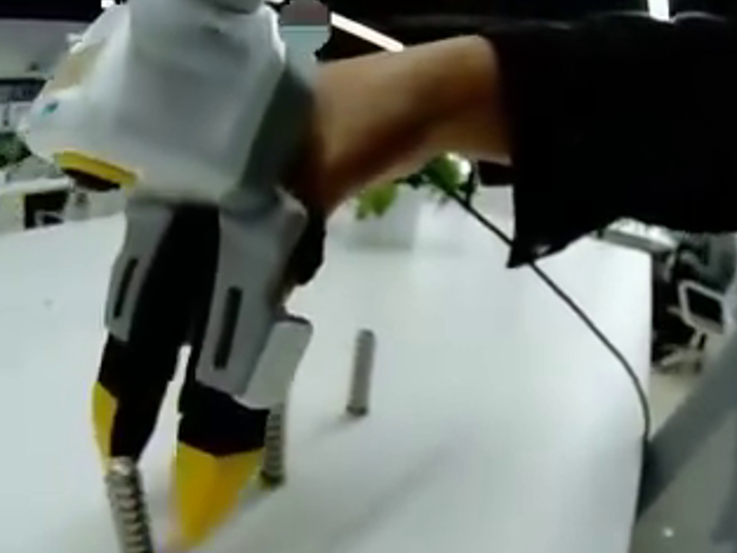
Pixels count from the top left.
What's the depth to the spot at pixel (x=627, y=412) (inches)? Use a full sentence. Along the camera's viewing axis, the spot at pixel (x=627, y=412) is 14 inches out.
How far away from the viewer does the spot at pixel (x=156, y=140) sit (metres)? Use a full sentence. The spot at pixel (x=156, y=140) is at a depth of 0.12 metres.
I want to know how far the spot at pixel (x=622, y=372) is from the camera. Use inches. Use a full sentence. From where the picture was taken, the spot at pixel (x=622, y=372) is about 18 inches away.
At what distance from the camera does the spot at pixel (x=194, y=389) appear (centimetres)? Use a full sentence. The distance from the camera to the spot at pixel (x=194, y=389) is 16 centimetres.
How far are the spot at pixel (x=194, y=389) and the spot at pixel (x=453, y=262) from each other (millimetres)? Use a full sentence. From the spot at pixel (x=194, y=389) to the spot at pixel (x=453, y=262) it is 792 millimetres.
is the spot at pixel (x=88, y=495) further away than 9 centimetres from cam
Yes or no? yes
